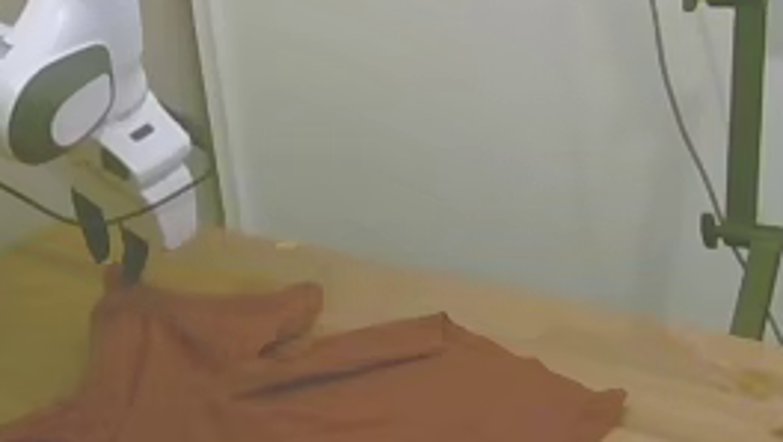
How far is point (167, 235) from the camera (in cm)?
98.0
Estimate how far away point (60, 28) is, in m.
0.870
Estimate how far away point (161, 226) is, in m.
0.973
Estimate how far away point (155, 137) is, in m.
0.964
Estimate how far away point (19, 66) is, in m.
0.849
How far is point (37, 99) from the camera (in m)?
0.842
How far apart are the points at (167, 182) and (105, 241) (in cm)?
18.0
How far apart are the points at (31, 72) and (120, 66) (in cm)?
9.9
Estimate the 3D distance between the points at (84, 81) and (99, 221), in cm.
26.8
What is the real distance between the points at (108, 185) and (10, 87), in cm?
19.9
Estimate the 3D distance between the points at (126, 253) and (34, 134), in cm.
25.7
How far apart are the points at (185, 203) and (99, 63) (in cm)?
16.4
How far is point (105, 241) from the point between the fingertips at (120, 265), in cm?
2.7
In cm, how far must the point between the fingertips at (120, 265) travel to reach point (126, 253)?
5.3
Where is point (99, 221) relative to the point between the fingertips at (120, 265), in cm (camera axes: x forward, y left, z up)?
-2.4, 1.6, 4.6
